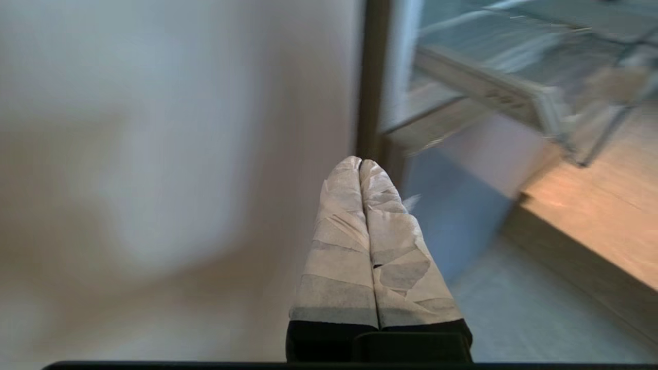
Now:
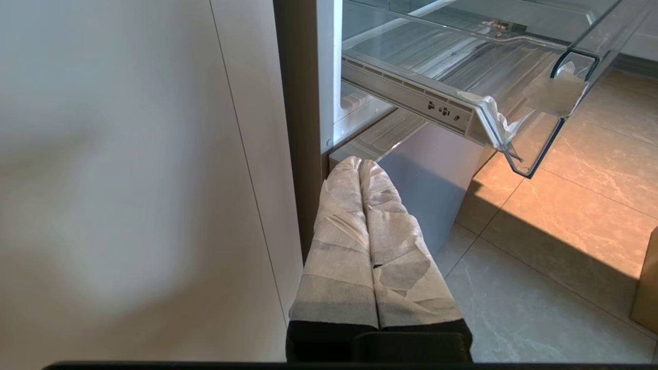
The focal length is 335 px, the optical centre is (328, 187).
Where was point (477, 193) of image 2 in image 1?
[524, 205]
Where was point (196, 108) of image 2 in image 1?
[273, 76]
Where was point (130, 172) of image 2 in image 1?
[208, 129]
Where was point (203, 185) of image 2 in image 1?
[268, 152]
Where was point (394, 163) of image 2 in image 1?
[448, 155]
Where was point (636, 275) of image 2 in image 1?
out of view
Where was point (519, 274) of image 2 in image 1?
[562, 294]
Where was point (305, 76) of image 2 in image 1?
[373, 58]
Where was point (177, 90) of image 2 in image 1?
[259, 56]
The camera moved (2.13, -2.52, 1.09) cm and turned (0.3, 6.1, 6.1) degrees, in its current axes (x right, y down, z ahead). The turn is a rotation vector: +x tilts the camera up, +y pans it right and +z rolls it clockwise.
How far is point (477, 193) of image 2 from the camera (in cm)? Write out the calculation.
In image 1: (524, 205)
Lens distortion: small
Corrected for the turn = (524, 205) rotated by (-0.3, -6.1, -6.1) degrees = (480, 188)
Parallax in y = 188 − 193 = -5 px, too small to triangulate
Estimated depth ≈ 145.0 cm
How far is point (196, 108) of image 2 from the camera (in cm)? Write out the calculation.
In image 1: (273, 76)
Lens distortion: small
Corrected for the turn = (273, 76) rotated by (-0.3, -6.1, -6.1) degrees = (224, 84)
Parallax in x = 224 − 196 = 28 px
Pixels from centre = 224 − 328 = -104 px
Depth = (focal length × move right − pixels from centre × move ahead) / parallax = (335 × 2.13 − (-104) × 1.09) / 28 = (713.55 − (-113.36)) / 28 = 826.91 / 28 = 29.5 cm
